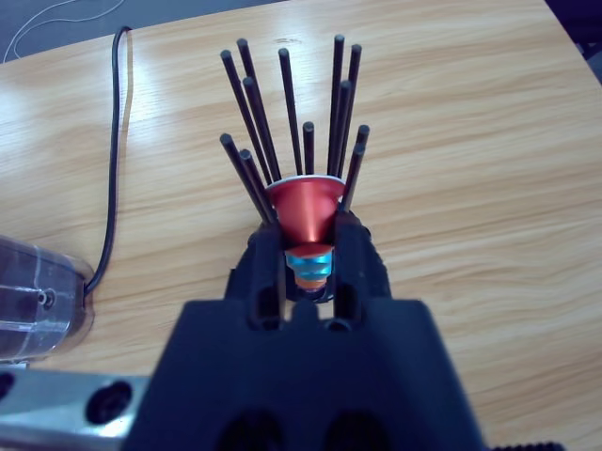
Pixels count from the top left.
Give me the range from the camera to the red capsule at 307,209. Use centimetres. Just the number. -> 11.6
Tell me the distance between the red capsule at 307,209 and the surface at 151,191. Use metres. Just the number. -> 0.256
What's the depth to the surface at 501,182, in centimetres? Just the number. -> 29.5
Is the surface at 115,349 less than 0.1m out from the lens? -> no
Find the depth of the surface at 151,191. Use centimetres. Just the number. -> 30.4
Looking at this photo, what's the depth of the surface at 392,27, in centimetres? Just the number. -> 36.1
